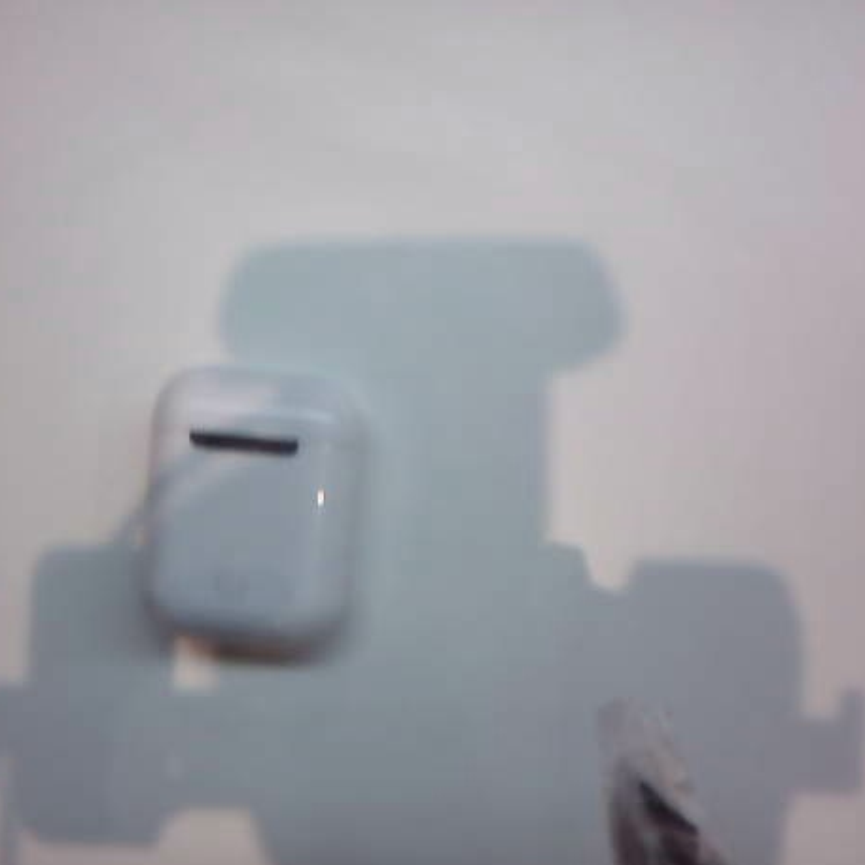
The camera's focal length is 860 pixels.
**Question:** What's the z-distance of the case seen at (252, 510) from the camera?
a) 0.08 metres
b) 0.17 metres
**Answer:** b

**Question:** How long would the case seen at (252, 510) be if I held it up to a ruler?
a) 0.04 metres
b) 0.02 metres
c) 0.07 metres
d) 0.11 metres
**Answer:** c

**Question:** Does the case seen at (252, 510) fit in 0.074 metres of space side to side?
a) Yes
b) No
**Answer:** a

